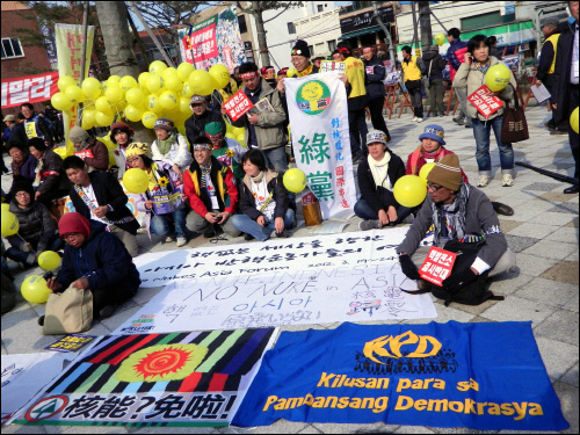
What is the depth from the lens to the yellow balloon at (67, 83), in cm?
789.8
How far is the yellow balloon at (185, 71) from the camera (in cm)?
725.8
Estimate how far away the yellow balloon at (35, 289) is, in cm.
470.3
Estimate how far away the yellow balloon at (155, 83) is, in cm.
714.1
